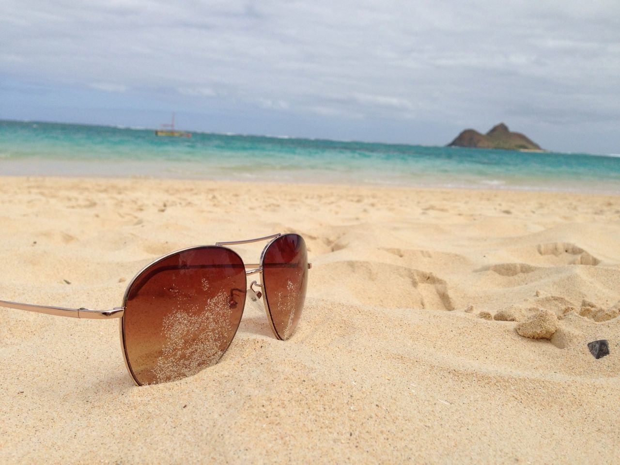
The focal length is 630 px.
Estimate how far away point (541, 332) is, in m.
0.29
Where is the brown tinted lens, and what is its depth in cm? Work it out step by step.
Position in the image: (182, 314)
Endpoints: (134, 377), (230, 250)
Span in pixels = √((230 − 134)² + (377 − 250)²) = 159 px
Real span ≈ 6.2 cm
Depth = focal length × real span / span in pixels = 630 × 6.2 / 159 = 24.6 cm
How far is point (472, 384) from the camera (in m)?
0.25
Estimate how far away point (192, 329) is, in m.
0.25
